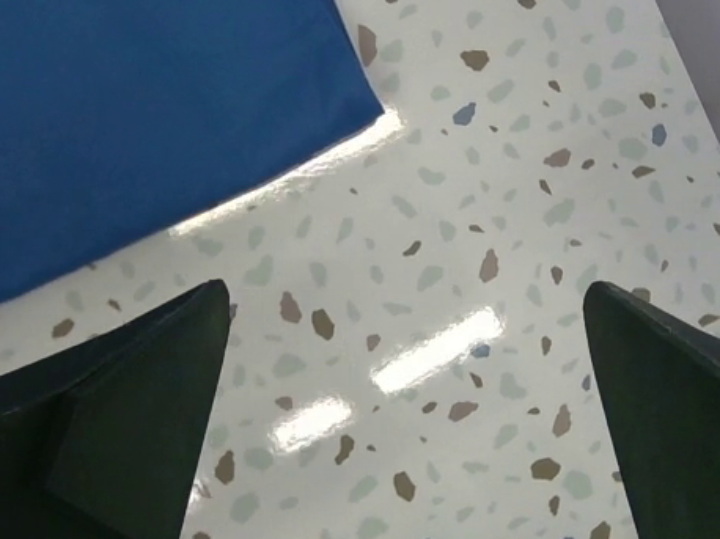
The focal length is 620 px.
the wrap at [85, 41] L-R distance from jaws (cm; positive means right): -19.2
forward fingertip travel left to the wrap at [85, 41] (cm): 23.3
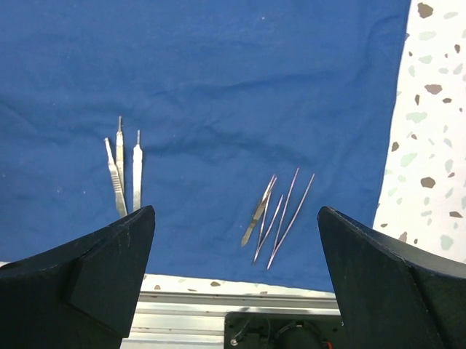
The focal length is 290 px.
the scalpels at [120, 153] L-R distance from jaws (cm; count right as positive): -14.2
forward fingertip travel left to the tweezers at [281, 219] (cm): 11.0
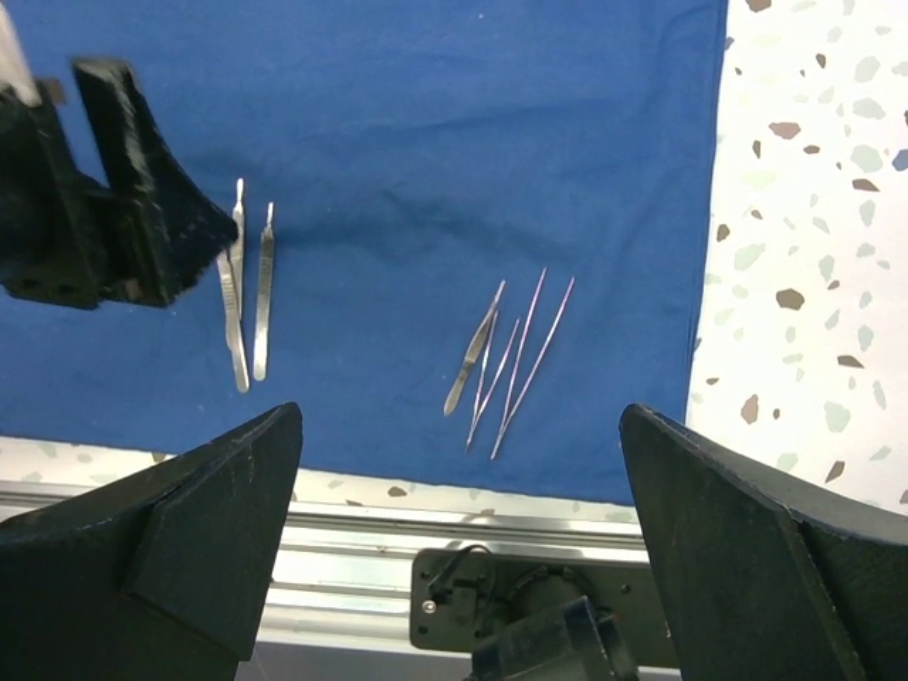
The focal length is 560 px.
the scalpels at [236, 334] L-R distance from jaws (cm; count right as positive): -16.3
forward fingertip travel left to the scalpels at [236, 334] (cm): 18.1
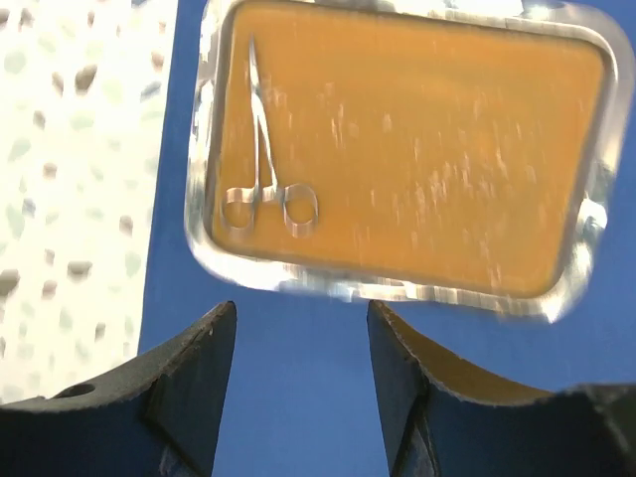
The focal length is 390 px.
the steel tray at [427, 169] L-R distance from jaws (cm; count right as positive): 7.4
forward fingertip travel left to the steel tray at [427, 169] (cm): 11.5
